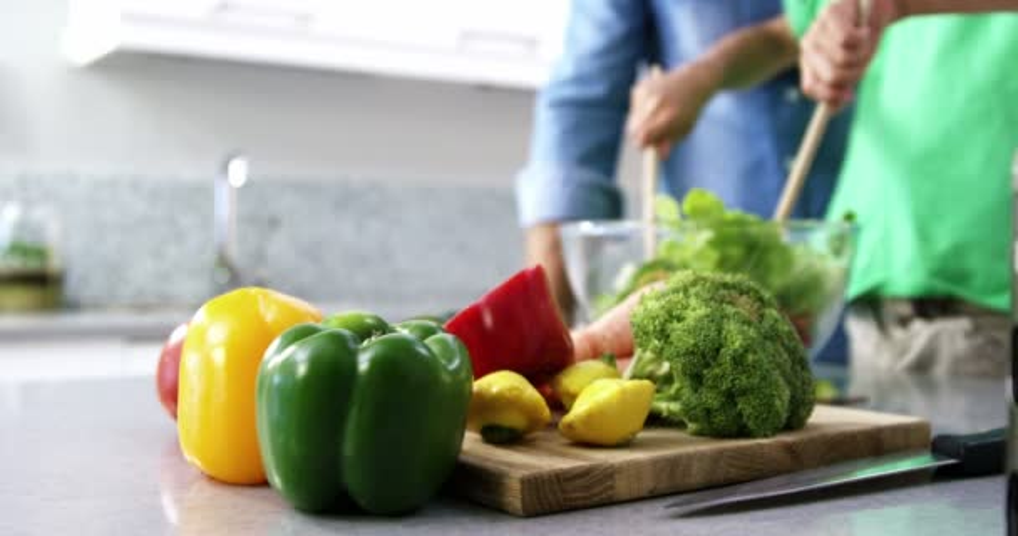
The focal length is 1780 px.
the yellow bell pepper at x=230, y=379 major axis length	9 cm
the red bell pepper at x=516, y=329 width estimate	7 cm
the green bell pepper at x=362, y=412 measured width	9 cm
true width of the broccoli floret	10 cm
